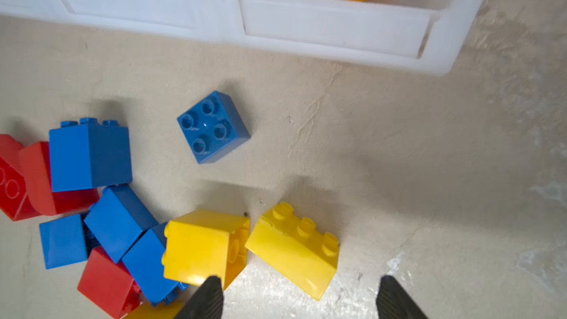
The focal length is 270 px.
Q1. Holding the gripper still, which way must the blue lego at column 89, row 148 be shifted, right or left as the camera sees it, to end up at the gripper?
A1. right

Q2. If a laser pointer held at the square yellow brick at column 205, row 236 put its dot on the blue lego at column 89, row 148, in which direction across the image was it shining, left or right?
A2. left

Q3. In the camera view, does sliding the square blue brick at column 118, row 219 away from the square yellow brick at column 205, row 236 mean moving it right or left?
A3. left

